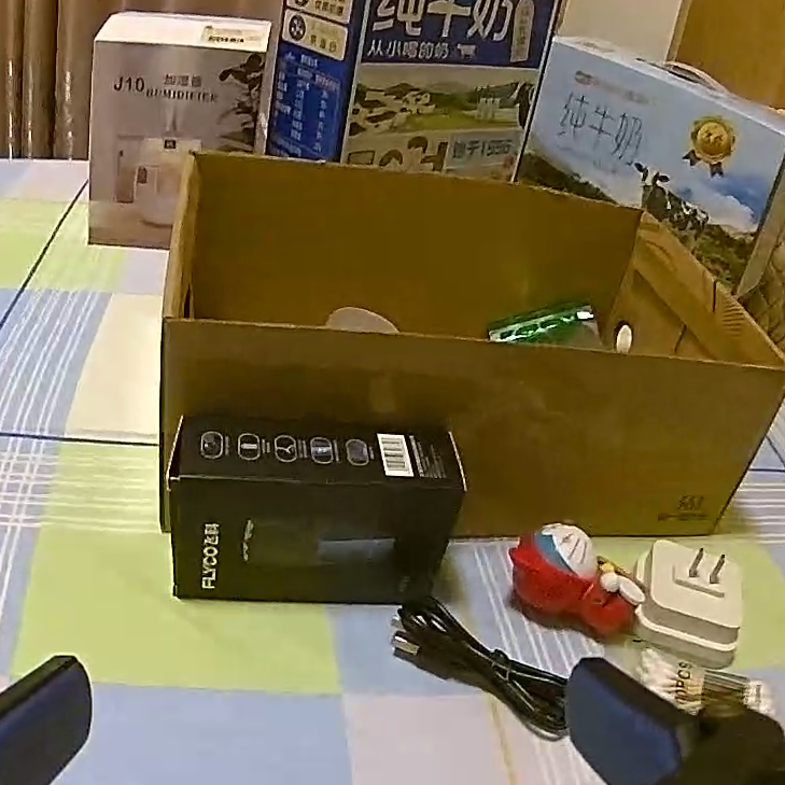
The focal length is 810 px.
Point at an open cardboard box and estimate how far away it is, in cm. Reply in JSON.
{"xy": [461, 426], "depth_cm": 38.2}
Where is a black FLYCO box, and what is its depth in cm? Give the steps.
Pixel: (316, 509)
Endpoints: (163, 505), (457, 519)
Span in pixels = √((457 − 163)² + (519 − 505)²) = 294 px
Physical span ≈ 13.0 cm
Distance from the camera = focal length × physical span / span in pixels = 810 × 13.0 / 294 = 35.8 cm
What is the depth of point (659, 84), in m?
0.656
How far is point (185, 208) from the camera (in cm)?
41.8
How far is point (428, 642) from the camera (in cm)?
35.9
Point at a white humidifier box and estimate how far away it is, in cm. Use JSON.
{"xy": [176, 125], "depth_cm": 57.3}
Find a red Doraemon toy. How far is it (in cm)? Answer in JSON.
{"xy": [569, 569], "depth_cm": 37.6}
